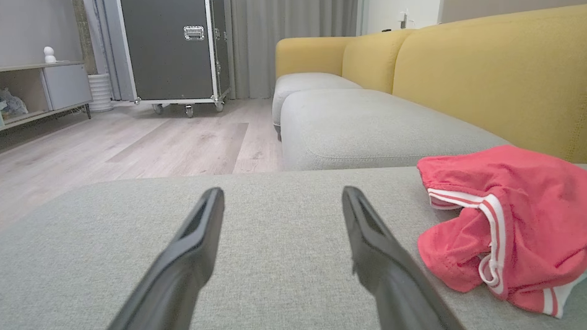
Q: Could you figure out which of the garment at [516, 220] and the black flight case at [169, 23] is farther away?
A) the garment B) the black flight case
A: B
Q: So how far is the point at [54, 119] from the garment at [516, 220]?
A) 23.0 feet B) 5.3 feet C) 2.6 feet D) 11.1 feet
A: D
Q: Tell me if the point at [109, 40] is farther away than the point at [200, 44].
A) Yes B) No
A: A
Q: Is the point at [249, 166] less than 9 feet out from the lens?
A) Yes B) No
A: A
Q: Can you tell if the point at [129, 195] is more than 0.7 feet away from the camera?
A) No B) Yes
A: B
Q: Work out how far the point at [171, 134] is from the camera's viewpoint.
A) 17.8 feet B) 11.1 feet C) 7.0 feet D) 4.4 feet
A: C
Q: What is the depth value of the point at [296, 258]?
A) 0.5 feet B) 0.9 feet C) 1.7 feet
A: B
